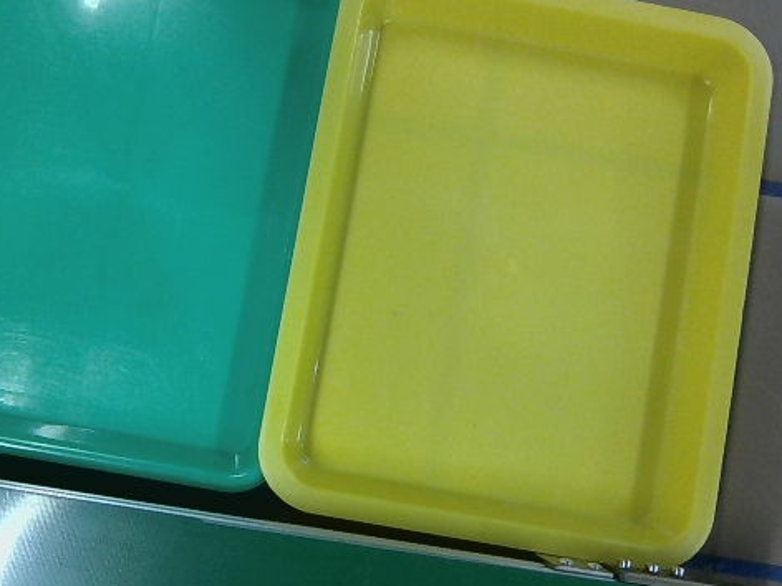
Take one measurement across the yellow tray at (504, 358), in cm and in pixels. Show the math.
Physical size ≈ 25.9 cm
Edge pixels: (301, 225), (743, 300)
Apparent size = √((743 - 301)² + (300 - 225)²) = 448 px
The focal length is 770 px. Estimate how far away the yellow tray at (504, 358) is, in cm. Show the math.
Distance from the camera = focal length × physical size / apparent size = 770 × 25.9 / 448 = 44.5 cm
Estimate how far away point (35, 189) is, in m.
0.466
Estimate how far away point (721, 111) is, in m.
0.472
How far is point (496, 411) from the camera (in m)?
0.464
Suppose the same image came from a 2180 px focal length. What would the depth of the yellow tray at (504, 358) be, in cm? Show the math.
Distance from the camera = focal length × physical size / apparent size = 2180 × 25.9 / 448 = 126.0 cm
